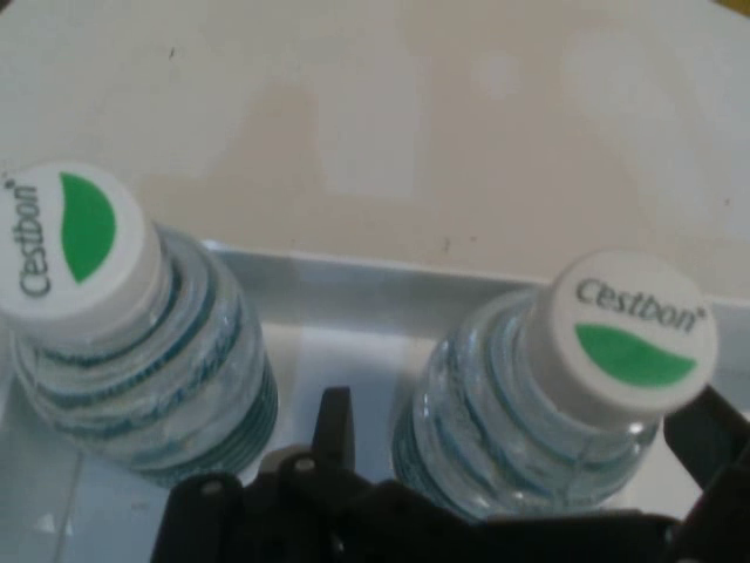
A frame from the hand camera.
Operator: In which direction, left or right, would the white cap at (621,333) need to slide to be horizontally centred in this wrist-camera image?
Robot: Left
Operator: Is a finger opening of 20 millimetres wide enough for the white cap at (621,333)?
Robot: No
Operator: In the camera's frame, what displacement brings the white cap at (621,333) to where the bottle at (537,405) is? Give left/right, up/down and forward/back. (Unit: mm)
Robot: Left: 11 millimetres; down: 16 millimetres; forward: 17 millimetres
